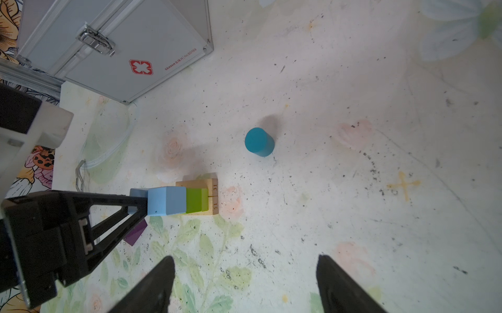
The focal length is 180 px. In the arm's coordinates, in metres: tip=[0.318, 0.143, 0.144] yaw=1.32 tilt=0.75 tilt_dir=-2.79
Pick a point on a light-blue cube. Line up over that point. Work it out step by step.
Light-blue cube: at (166, 198)
Where the gripper would land: (296, 223)
Offset right in the picture: about -0.120 m
Offset up in the picture: about 0.030 m
Picture right, in the arm's axes = (cos(yaw), sin(yaw)) = (cos(1.32), sin(1.32)) = (0.248, 0.969)
Picture up, in the arm's axes = (-sin(yaw), cos(yaw)) = (-0.969, 0.248)
Move = offset right * picture right + offset up * picture up = -0.120 * (0.248, 0.969) + 0.030 * (-0.969, 0.248) = (-0.059, -0.109) m
Goal = tip + move = (0.318, 0.143) + (-0.059, -0.109) = (0.259, 0.034) m
Distance to move = sqrt((-0.059)^2 + (-0.109)^2) = 0.124 m
Lined up before the move (within 0.02 m)? 0.124 >= 0.02, so no
